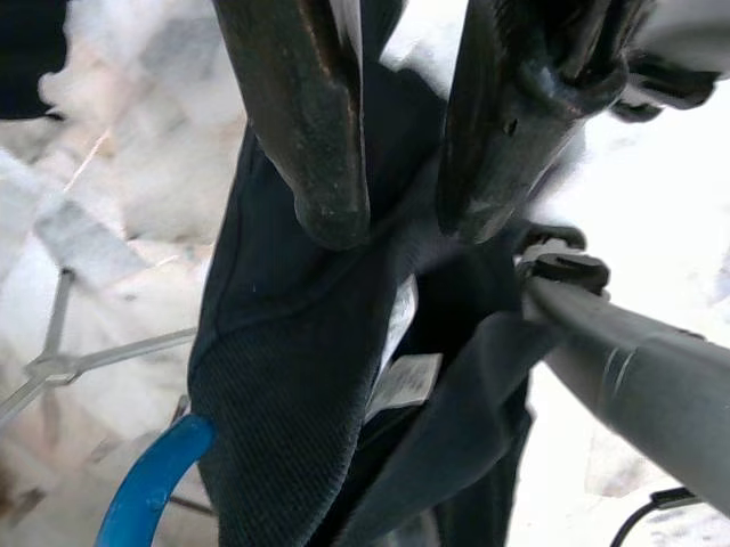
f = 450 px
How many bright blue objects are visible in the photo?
One bright blue object

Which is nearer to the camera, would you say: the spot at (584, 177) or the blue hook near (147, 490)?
The blue hook near (147, 490).

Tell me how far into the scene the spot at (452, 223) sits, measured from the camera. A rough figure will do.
9 cm.

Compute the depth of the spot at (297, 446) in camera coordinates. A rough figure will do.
9 cm.

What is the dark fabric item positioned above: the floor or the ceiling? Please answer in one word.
Floor

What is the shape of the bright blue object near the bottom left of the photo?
The visible part of the bright blue object is a curved, tubular shape with a rounded end.

